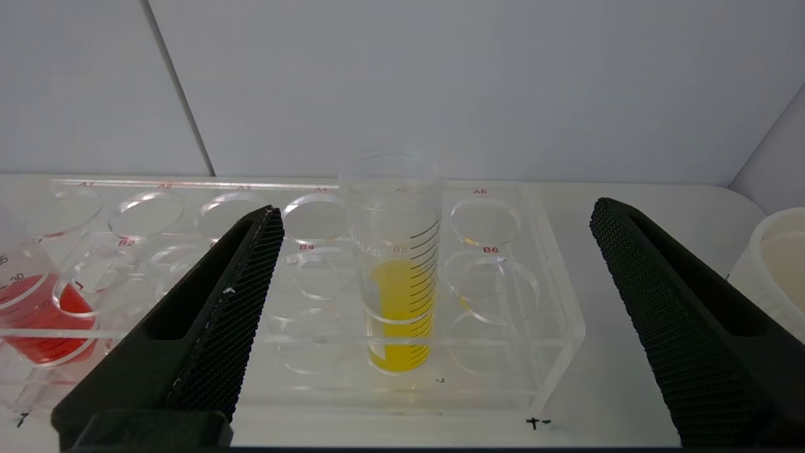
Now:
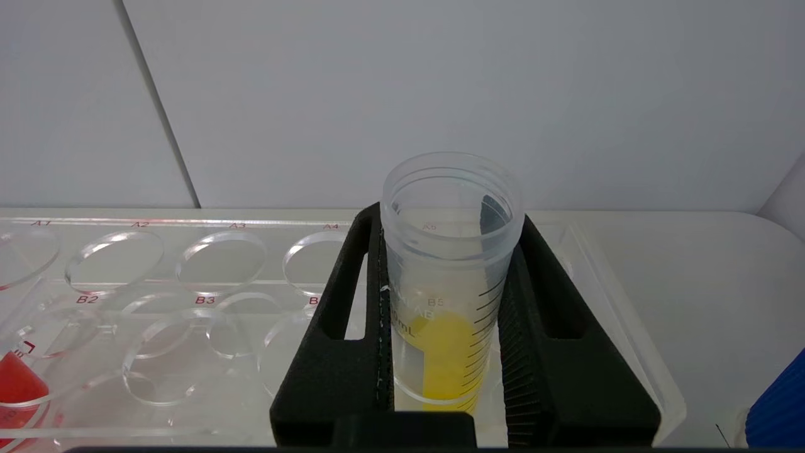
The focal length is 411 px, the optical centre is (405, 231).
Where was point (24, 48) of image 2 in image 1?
[68, 35]
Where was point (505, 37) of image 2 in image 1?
[476, 22]
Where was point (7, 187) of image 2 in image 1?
[57, 153]
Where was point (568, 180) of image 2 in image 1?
[543, 152]
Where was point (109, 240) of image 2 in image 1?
[140, 199]
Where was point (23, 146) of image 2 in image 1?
[69, 118]
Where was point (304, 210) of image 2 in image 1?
[305, 176]
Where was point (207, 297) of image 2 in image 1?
hidden
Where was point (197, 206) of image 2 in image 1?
[213, 174]
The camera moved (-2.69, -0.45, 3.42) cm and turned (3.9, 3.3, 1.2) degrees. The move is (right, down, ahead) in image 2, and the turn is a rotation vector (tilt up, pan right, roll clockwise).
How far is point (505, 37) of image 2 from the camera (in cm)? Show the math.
Match in image 1: (476, 22)
Lens distortion: small
With the camera's turn undone = (476, 22) rotated by (-3.9, -3.3, -1.2) degrees = (446, 56)
Shift in x = 446 - 505 = -59 px
Pixels from centre = 446 - 405 = 41 px
Depth = (focal length × move right - pixels from centre × move ahead) / shift = (411 × (-2.69) - 41 × 3.42) / (-59) = (-1105.59 - 140.22) / (-59) = -1245.81 / (-59) = 21.1 cm
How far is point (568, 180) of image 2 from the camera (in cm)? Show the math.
Match in image 1: (543, 152)
Lens distortion: small
With the camera's turn undone = (543, 152) rotated by (-3.9, -3.3, -1.2) degrees = (514, 179)
Shift in x = 514 - 568 = -54 px
Pixels from centre = 514 - 405 = 109 px
Depth = (focal length × move right - pixels from centre × move ahead) / shift = (411 × (-2.69) - 109 × 3.42) / (-54) = (-1105.59 - 372.78) / (-54) = -1478.37 / (-54) = 27.4 cm
